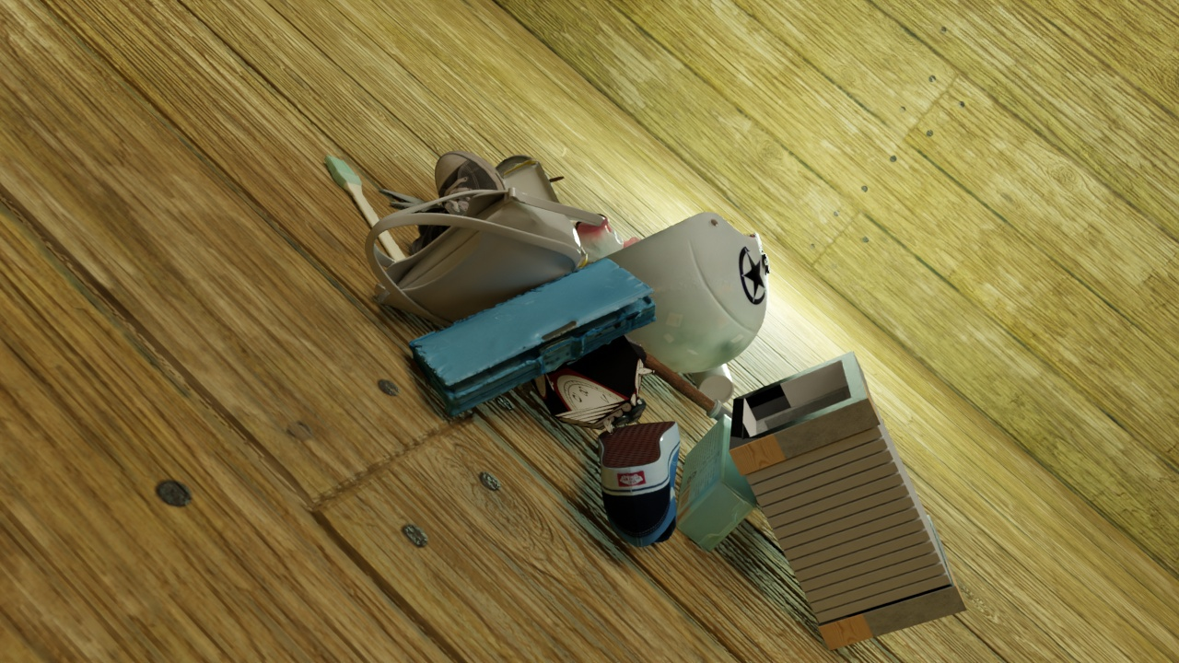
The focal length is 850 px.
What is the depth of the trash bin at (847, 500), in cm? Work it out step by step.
Opposite edges: (781, 379), (896, 630)
Actual size across the view ≈ 29.5 cm
Size in the image = √((896 − 781)² + (630 − 379)²) = 276 px
Distance = focal length × actual size ÷ size in the image = 850 × 29.5 ÷ 276 = 90.9 cm
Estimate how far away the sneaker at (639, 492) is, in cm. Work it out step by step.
Opposite edges: (639, 423), (639, 546)
Actual size across the view ≈ 12.4 cm
Size in the image = 546 − 423 = 123 px
Distance = focal length × actual size ÷ size in the image = 850 × 12.4 ÷ 123 = 85.7 cm
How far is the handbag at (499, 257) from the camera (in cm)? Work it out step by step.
Opposite edges: (379, 293), (604, 218)
Actual size across the view ≈ 23.2 cm
Size in the image = √((604 − 379)² + (293 − 218)²) = 237 px
Distance = focal length × actual size ÷ size in the image = 850 × 23.2 ÷ 237 = 83.2 cm
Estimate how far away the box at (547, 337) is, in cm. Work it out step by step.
Opposite edges: (427, 381), (643, 281)
Actual size across the view ≈ 22.8 cm
Size in the image = √((643 − 427)² + (381 − 281)²) = 238 px
Distance = focal length × actual size ÷ size in the image = 850 × 22.8 ÷ 238 = 81.4 cm
